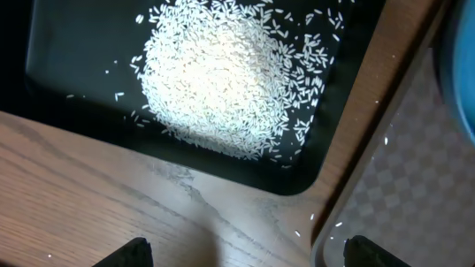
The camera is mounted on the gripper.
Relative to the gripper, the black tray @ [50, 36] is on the left.
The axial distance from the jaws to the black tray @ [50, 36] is 18.5 cm.
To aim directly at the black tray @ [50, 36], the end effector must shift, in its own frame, up.
